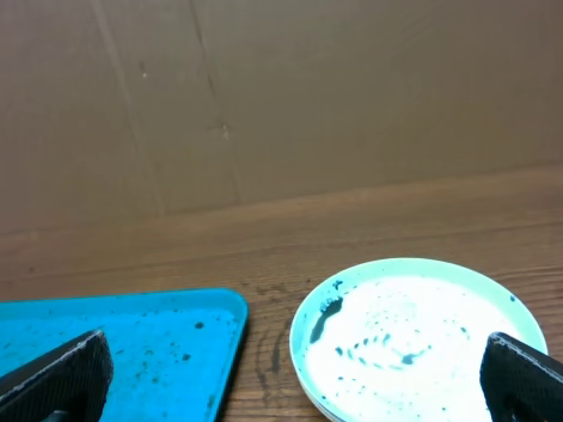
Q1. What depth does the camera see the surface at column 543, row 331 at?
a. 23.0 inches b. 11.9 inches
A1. b.

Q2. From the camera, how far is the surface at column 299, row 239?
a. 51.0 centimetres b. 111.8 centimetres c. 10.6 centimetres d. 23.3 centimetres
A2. a.

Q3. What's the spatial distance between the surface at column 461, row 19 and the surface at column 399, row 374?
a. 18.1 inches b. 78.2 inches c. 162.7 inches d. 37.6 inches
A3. a.

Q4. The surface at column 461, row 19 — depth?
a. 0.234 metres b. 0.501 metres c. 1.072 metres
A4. b.

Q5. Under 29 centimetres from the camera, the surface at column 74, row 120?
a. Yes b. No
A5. b.

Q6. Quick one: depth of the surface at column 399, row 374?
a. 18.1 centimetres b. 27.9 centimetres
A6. b.

